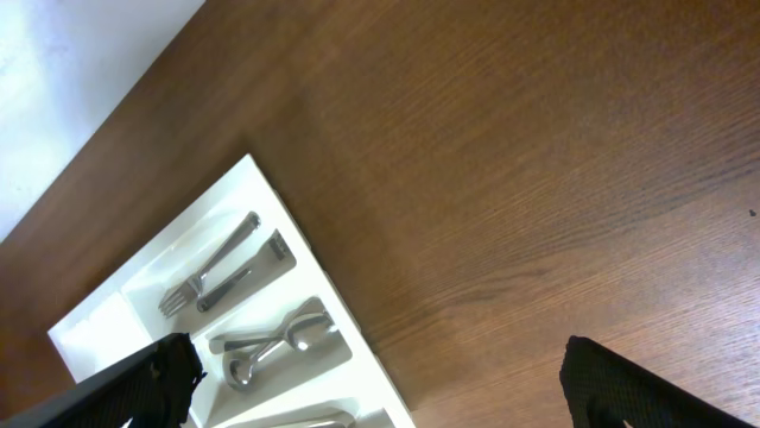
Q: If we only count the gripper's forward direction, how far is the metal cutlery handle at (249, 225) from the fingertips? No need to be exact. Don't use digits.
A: twelve inches
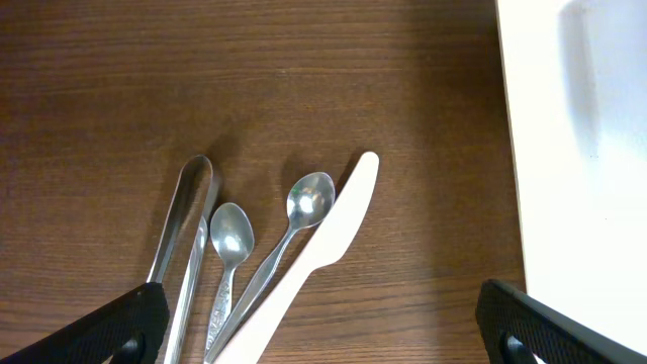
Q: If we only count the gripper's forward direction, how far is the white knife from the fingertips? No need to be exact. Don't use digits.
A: four inches
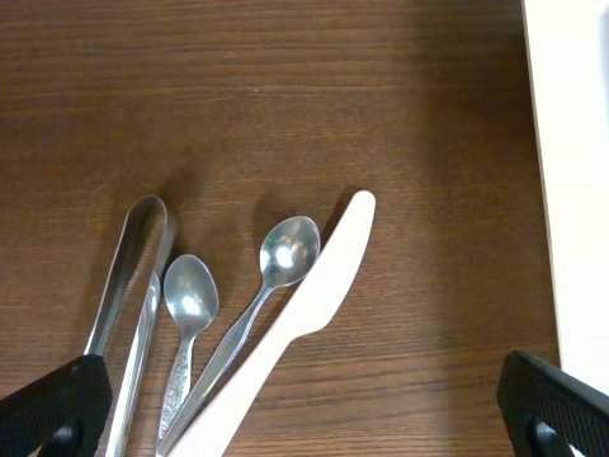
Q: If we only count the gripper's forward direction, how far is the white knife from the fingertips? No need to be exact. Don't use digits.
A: four inches
